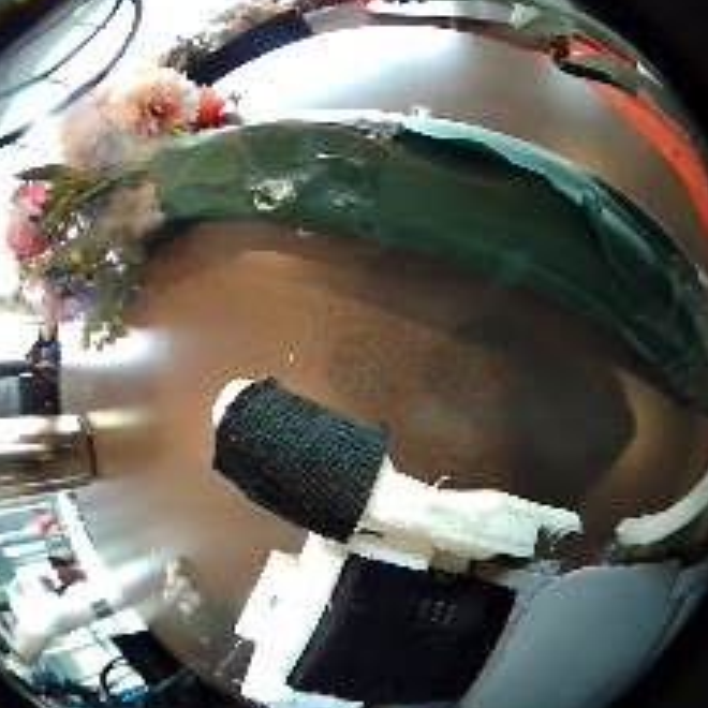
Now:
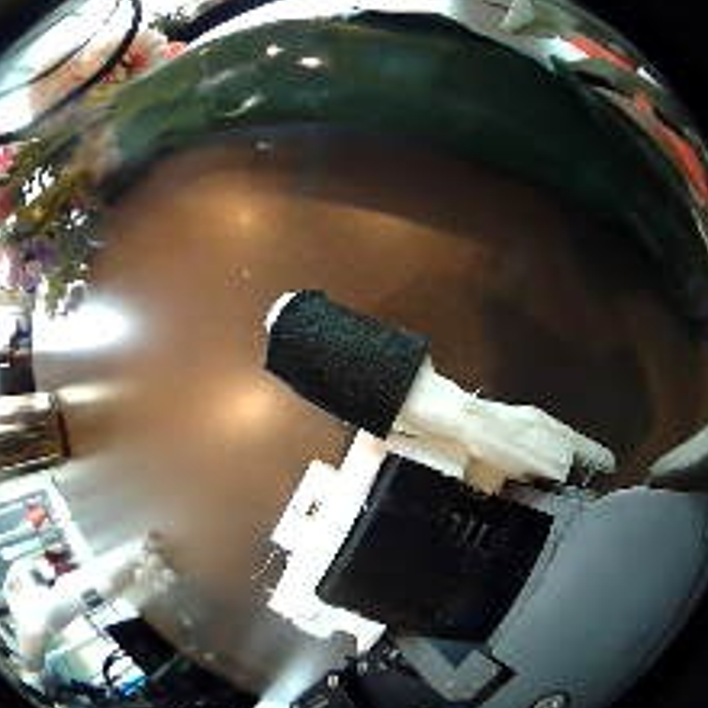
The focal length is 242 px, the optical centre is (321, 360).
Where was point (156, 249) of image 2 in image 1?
[196, 306]
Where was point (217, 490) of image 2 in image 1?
[248, 524]
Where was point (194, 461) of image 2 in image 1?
[229, 498]
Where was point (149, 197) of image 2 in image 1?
[186, 251]
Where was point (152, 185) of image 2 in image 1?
[189, 238]
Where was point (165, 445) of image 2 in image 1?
[201, 481]
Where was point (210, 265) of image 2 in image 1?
[250, 334]
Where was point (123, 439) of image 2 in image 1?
[157, 469]
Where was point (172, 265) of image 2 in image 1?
[212, 325]
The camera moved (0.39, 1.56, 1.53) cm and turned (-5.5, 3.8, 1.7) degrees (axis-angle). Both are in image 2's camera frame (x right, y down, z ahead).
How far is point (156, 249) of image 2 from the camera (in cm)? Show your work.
In image 1: (196, 306)
Lens distortion: too large to triangulate
Depth ~ 9.7 cm
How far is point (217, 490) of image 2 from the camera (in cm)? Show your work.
In image 1: (248, 524)
Lens distortion: too large to triangulate
Depth ~ 8.8 cm
